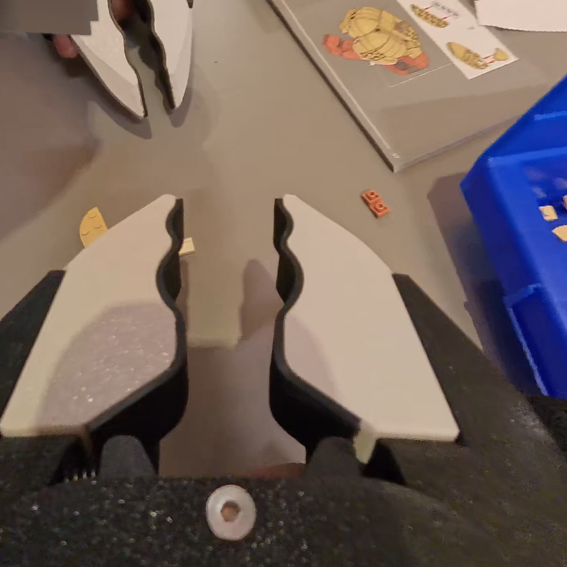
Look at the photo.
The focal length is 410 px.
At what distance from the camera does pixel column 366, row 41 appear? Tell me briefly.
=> 27.8 centimeters from the camera.
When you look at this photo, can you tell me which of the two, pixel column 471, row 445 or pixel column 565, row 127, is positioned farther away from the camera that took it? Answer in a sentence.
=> That's pixel column 565, row 127.
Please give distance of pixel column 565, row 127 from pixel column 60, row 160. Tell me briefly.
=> About 26.8 centimeters, straight-line.
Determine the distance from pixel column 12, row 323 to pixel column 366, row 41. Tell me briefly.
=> Estimated: 29.3 centimeters.
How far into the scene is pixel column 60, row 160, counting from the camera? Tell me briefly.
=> Somewhere near 23.9 centimeters.
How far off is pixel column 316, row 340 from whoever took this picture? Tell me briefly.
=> 8.1 centimeters from the camera.
